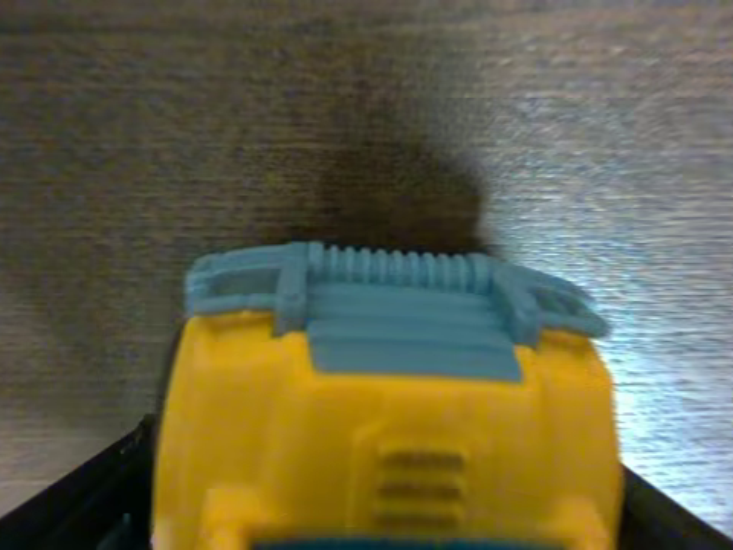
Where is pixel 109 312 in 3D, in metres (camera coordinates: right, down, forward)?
(-0.047, 0.007, 0.087)

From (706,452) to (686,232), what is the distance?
0.170 feet

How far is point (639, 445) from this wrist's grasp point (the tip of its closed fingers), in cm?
6.5

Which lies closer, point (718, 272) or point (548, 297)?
point (548, 297)

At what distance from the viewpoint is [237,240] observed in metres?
0.085

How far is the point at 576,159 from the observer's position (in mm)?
85

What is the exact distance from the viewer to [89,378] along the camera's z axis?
91 mm

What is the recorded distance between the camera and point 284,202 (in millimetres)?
83

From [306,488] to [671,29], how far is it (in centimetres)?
8.6

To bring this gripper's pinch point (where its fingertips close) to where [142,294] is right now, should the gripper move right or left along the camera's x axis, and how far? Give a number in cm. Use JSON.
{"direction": "left", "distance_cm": 3.4}

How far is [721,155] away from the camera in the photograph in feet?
0.286

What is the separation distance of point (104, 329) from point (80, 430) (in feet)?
0.079

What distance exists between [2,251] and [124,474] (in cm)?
4.4

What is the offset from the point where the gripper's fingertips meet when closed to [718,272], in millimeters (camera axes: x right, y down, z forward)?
(71, -35, 0)

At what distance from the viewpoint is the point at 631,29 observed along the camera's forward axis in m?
0.079

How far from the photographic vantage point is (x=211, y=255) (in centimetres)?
8.5

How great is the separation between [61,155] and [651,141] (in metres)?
0.098

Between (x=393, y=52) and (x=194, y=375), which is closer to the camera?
(x=194, y=375)

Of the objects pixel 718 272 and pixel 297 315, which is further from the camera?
pixel 718 272

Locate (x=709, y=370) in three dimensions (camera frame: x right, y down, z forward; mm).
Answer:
(68, 19, 103)

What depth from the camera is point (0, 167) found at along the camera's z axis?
77mm

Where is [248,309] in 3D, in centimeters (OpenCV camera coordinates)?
(-1.5, 0.4, 6.2)

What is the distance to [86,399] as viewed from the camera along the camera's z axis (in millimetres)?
93

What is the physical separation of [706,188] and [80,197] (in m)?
0.107
